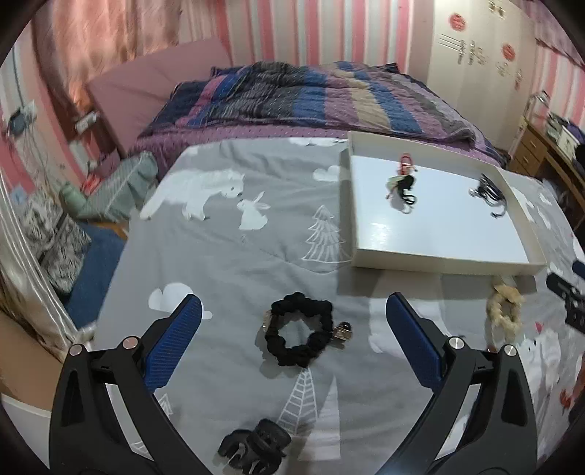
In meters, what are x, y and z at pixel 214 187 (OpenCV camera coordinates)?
(-0.115, -0.067, 0.316)

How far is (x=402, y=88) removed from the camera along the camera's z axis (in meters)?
1.387

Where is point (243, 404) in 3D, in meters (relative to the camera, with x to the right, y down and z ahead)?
(-0.041, 0.144, 0.147)

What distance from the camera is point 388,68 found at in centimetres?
197.8

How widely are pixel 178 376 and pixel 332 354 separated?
0.472ft

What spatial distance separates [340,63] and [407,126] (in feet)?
5.784

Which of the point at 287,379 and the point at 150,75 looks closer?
the point at 287,379

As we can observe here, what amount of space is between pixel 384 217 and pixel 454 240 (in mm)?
106

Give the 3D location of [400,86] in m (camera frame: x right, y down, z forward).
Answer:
(0.899, -1.223, 1.433)

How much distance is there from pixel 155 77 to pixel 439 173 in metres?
1.781

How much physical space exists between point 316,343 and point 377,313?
0.069m

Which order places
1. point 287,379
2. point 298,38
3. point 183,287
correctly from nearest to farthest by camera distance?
1. point 287,379
2. point 183,287
3. point 298,38

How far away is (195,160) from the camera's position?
367 mm

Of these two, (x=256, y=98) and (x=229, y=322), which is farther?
(x=256, y=98)

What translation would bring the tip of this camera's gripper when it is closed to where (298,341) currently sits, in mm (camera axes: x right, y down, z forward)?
(6, 61, 54)

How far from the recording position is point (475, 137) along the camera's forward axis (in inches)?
34.08

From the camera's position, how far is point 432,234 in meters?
0.251

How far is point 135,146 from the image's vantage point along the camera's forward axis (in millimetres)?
1020

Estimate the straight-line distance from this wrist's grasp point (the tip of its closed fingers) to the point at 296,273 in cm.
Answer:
9.7

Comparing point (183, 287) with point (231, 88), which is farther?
point (231, 88)

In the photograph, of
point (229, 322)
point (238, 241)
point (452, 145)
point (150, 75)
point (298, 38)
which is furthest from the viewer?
point (298, 38)

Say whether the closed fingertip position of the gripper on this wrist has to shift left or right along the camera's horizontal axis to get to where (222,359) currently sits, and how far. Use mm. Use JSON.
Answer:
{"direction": "left", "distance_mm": 62}

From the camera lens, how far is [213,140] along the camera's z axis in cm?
99.7

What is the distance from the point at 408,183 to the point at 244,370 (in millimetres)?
296

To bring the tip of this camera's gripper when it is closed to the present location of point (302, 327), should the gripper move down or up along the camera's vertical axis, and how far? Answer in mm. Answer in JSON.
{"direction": "down", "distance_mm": 50}

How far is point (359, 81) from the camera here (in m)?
1.379

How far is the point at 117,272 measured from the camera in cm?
22.5
